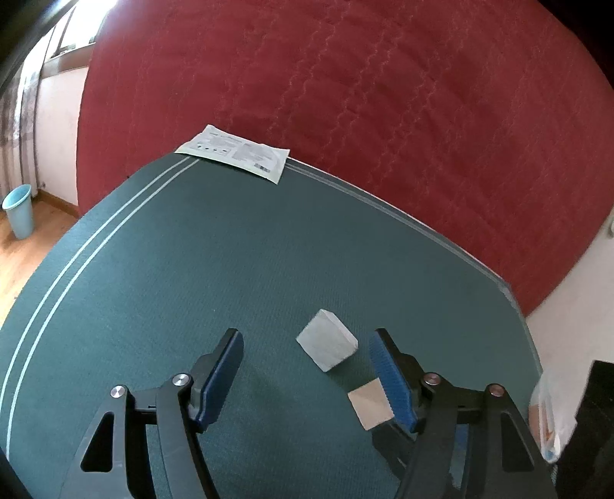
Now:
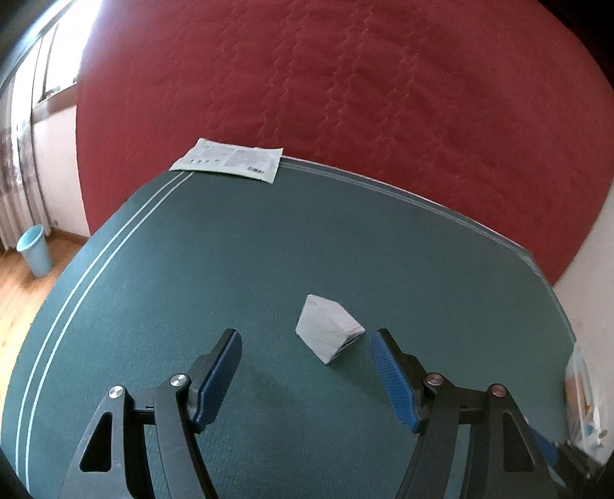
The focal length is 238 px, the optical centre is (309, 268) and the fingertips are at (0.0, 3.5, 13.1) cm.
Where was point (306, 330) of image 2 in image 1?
[308, 335]
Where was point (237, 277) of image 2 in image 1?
[239, 274]
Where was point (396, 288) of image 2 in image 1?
[388, 303]
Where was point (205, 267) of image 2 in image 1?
[206, 259]
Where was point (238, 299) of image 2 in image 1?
[239, 296]
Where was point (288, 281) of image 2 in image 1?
[289, 284]
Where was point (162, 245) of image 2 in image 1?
[162, 229]
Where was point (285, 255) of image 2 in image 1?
[287, 258]
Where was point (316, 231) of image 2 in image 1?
[317, 238]
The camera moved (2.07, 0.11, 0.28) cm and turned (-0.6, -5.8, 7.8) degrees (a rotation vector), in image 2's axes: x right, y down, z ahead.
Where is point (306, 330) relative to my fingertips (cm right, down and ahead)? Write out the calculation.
Same point in image 1: (308, 335)
Lens distortion: small
With the camera's turn undone = (308, 335) rotated by (0.6, 5.8, -7.8) degrees = (341, 331)
Disparity in x = 341 - 306 = 35 px
Pixels from centre = 341 - 309 = 32 px
Depth = (focal length · move right - pixels from centre · move ahead) / disparity = (238 · 2.07 - 32 · 0.28) / 35 = (492.66 - 8.96) / 35 = 483.7 / 35 = 13.8 cm
Right of the camera = (x - centre x) · depth / focal length = (306 - 309) · 13.8 / 238 = -0.2 cm
Down from the camera = (y - centre y) · depth / focal length = (330 - 268) · 13.8 / 238 = 3.6 cm
Offset = (right, down, depth) - fingertips = (-0.2, 3.6, 13.8) - (0.0, 3.5, 13.1) = (-0.2, 0.1, 0.7) cm
Between the fingers? maybe
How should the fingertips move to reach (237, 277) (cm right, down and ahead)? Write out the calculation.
Same point in image 1: (239, 274)
Lens distortion: small
With the camera's turn undone = (239, 274) rotated by (0.6, 5.8, -7.8) degrees = (266, 279)
Disparity in x = 266 - 237 = 29 px
Pixels from centre = 266 - 309 = -43 px
Depth = (focal length · move right - pixels from centre · move ahead) / disparity = (238 · 2.07 - (-43) · 0.28) / 29 = (492.66 - (-12.04)) / 29 = 504.7 / 29 = 17.4 cm
Right of the camera ≈ -5.5 cm
Down from the camera ≈ 0.6 cm
Offset = (right, down, depth) - fingertips = (-5.5, 0.6, 17.4) - (0.0, 3.5, 13.1) = (-5.5, -2.9, 4.3) cm
Between the fingers? no
